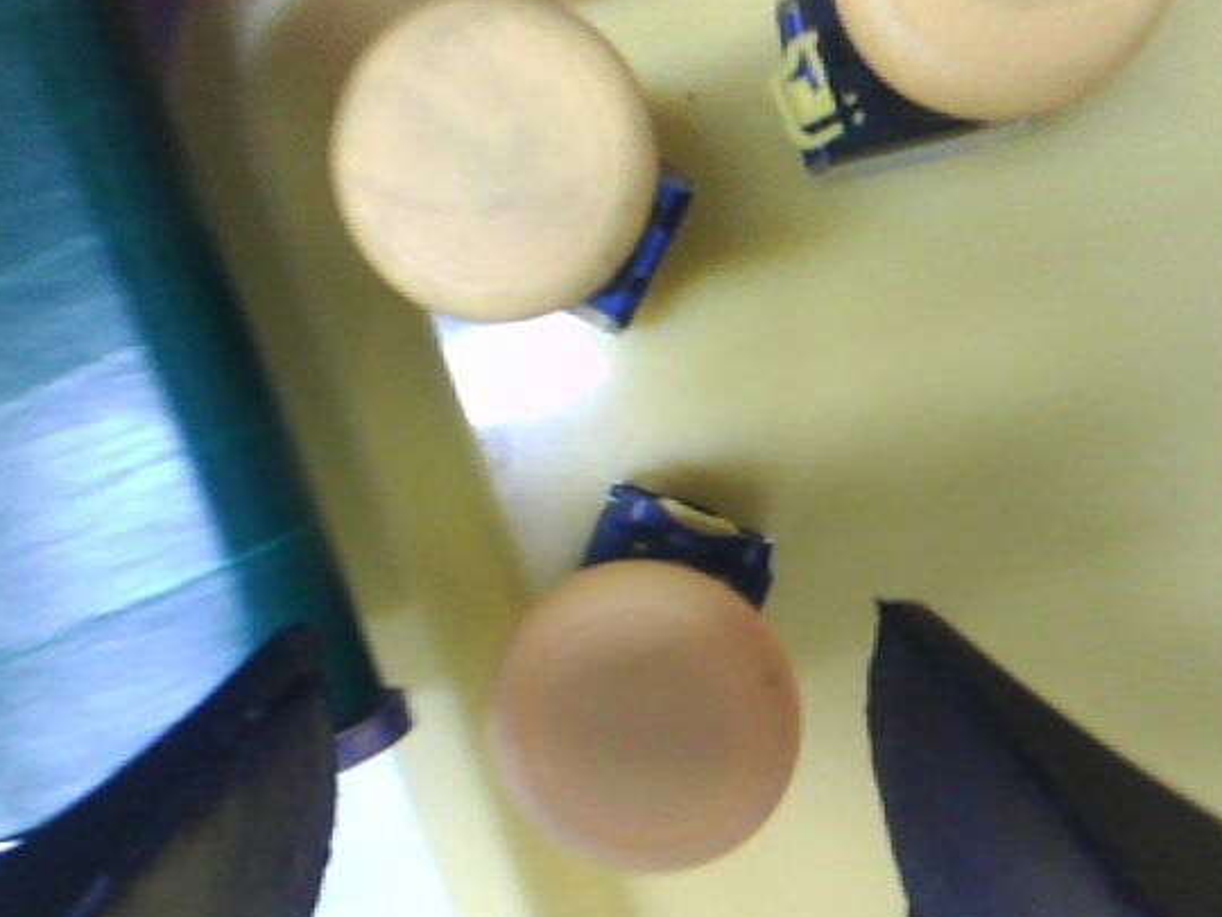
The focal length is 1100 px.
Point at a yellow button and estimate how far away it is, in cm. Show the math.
Position in the image: (494, 146)
Edge pixels: (331, 156), (657, 156)
Span in pixels = 657 - 331 = 326 px
Actual span ≈ 4.0 cm
Distance from the camera = focal length × actual span / span in pixels = 1100 × 4.0 / 326 = 13.5 cm
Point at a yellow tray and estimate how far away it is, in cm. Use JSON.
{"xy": [1008, 388], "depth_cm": 20.4}
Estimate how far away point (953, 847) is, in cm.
9.4
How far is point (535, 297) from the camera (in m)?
0.134
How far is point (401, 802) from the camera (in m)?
0.201
